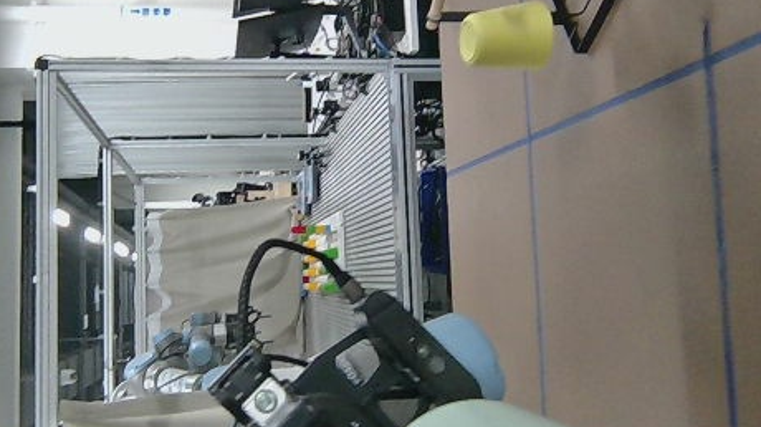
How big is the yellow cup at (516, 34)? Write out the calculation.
Real size ≈ 9.8 cm
Endpoints: (460, 34), (551, 34)
Apparent size = 551 − 460 = 91 px
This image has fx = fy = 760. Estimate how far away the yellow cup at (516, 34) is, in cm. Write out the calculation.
Depth = focal length × real size / apparent size = 760 × 9.8 / 91 = 81.8 cm
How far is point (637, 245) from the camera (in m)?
0.815
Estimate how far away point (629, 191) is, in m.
0.827
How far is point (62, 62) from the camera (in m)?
2.023
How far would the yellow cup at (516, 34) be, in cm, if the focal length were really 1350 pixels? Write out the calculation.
Depth = focal length × real size / apparent size = 1350 × 9.8 / 91 = 145.4 cm
